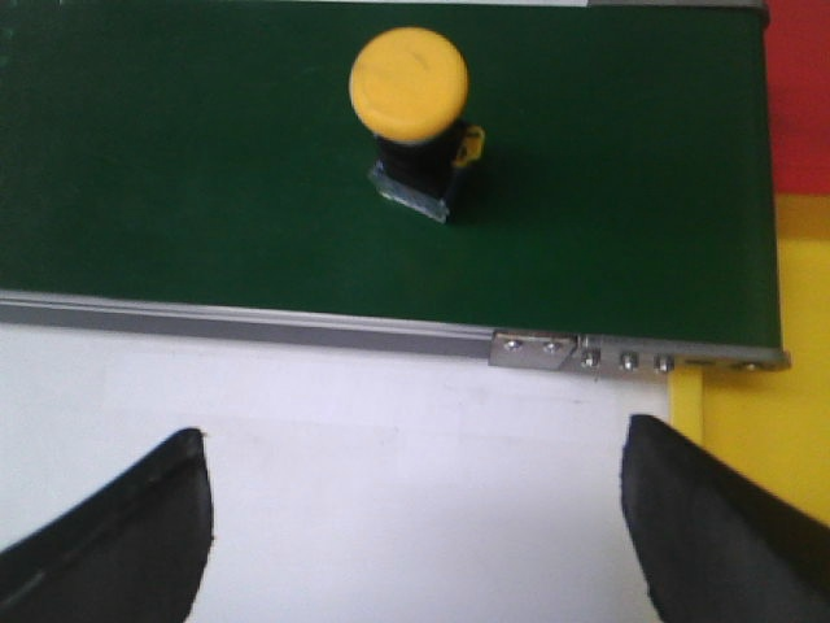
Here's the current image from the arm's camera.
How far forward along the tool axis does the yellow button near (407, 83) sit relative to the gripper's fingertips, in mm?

about 111 mm

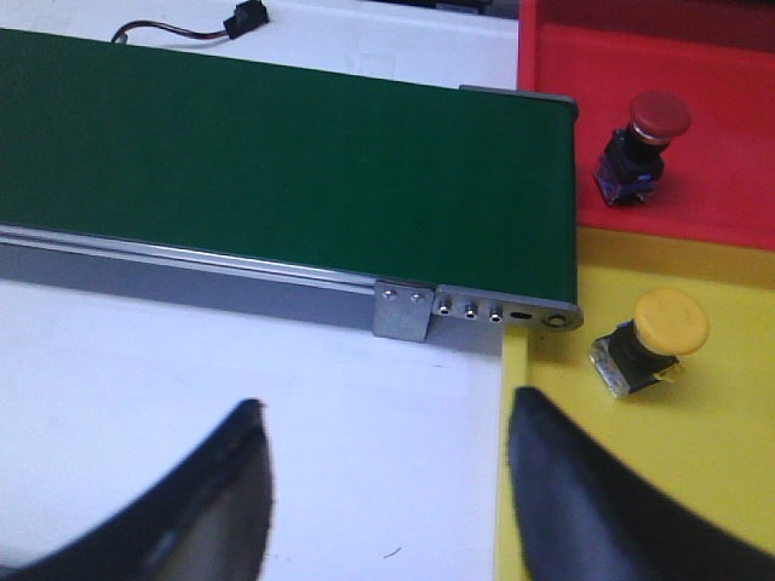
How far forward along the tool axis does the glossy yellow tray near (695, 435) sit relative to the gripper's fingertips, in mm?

about 207 mm

